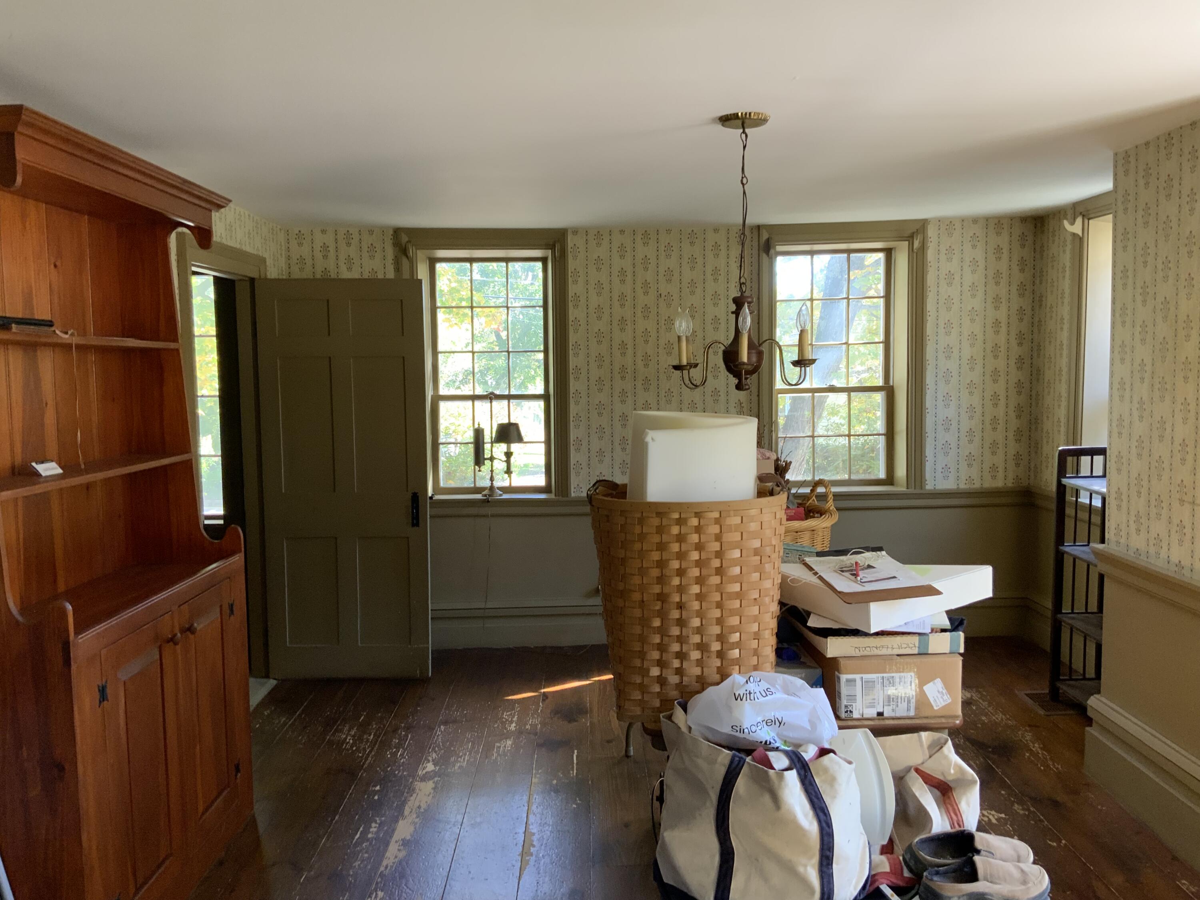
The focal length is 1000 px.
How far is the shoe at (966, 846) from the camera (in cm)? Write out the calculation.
Edges: (902, 860), (1025, 843)
True size parallel to the image plane: about 27.5 cm
Size in the image = sqrt((1025 - 902)^2 + (860 - 843)^2) = 124 px
Depth = focal length * true size / size in the image = 1000 * 27.5 / 124 = 221.8 cm
